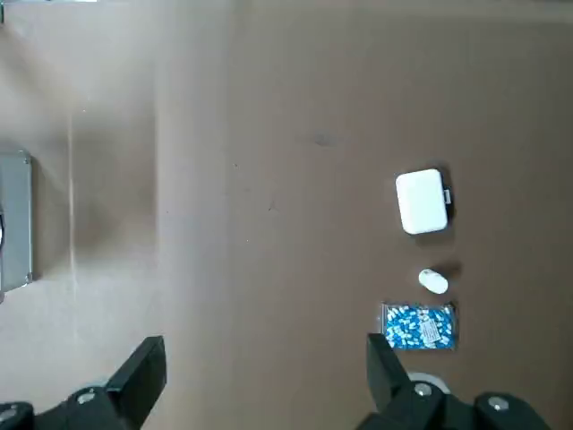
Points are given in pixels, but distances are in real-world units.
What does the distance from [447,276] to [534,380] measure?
0.864ft

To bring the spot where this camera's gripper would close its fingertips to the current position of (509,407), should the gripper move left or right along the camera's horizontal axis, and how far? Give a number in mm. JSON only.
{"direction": "right", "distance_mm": 65}

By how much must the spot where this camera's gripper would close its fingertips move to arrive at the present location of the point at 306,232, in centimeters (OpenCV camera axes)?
(4.4, -2.5, 49.1)

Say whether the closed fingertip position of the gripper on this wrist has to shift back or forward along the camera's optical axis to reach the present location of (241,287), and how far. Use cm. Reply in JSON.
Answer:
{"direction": "forward", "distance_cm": 49.7}

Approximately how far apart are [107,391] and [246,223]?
1.791 feet

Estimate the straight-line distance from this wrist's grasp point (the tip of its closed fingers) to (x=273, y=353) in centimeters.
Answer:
54.4

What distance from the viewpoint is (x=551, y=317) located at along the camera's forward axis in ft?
2.134

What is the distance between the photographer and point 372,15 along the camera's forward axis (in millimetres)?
625

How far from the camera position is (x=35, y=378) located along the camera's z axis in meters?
0.667

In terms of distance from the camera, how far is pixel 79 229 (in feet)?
2.134

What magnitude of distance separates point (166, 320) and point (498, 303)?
629 millimetres

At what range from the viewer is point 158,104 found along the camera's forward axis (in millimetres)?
636

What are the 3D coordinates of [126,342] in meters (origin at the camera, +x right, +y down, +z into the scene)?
(-0.309, 0.242, 0.661)

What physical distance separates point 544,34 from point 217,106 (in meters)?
0.608

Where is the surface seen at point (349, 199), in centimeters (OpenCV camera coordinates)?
(11.5, -3.2, 64.2)

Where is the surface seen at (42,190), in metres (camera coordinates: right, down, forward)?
(-0.461, -0.049, 0.647)

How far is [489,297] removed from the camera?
25.58 inches

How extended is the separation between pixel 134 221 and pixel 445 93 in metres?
0.622

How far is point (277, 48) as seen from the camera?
0.629m

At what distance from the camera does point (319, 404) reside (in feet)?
2.175

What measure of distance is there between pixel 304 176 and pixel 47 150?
48.3 centimetres

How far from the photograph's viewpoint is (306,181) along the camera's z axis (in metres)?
0.641
